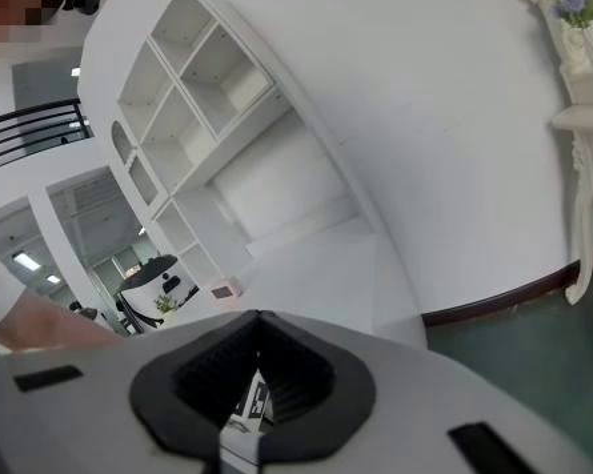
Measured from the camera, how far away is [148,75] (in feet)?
2.141

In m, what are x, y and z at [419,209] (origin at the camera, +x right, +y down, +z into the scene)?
(0.489, -0.099, 0.754)

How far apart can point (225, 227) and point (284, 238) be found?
330 millimetres

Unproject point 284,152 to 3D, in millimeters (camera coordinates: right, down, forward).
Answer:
(-46, -368, 829)

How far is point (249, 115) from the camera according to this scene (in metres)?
0.549

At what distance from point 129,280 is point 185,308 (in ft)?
2.381

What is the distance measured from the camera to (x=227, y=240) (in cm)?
101.8

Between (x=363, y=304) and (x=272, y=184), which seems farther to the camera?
(x=272, y=184)

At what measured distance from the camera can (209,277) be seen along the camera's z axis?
1139mm

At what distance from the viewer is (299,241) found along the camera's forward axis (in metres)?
0.932

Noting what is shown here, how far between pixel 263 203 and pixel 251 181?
12.5cm

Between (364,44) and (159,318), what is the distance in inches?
74.62

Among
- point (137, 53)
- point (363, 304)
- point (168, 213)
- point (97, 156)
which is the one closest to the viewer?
point (363, 304)

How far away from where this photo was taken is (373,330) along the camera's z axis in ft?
1.020

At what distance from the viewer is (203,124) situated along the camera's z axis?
596 mm

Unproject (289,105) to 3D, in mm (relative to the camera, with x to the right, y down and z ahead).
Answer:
(-12, -496, 672)

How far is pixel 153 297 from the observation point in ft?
3.917

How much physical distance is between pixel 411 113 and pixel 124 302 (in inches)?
81.21

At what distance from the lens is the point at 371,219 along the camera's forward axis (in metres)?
0.611

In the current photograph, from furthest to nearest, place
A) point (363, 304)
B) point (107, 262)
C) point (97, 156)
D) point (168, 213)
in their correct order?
point (107, 262)
point (97, 156)
point (168, 213)
point (363, 304)

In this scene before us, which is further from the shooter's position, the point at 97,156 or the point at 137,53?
the point at 97,156

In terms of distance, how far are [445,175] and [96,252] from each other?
7014 mm
